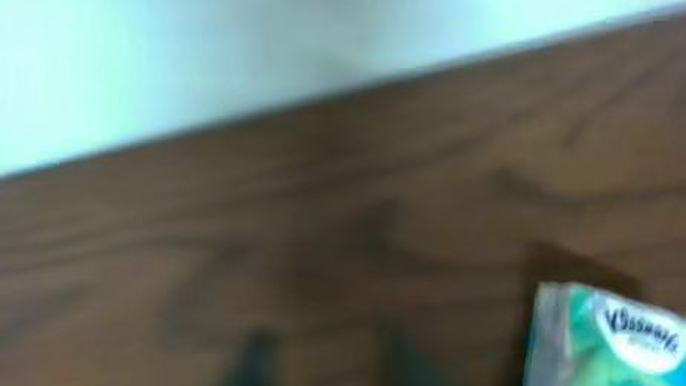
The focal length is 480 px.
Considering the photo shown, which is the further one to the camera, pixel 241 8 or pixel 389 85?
pixel 389 85

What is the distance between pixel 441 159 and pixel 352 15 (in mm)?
83

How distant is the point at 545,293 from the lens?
0.216 meters

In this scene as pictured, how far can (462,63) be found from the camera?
270 millimetres

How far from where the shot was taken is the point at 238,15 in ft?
0.651

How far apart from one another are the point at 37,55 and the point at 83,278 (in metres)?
0.099

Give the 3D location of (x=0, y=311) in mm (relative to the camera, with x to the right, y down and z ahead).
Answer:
(-154, 53, 207)

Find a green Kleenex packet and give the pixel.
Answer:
(611,370)

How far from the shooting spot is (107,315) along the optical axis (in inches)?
8.22

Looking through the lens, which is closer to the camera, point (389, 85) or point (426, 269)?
point (426, 269)

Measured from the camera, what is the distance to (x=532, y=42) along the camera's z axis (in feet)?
0.909

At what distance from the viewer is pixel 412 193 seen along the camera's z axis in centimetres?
23.8

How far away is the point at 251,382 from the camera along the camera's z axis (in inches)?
2.77

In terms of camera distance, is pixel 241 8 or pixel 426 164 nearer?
pixel 241 8

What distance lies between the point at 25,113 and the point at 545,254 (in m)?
0.240

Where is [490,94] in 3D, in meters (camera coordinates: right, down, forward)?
(0.079, -0.053, 0.263)

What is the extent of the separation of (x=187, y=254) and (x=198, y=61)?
0.088 m

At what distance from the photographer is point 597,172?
9.74 inches
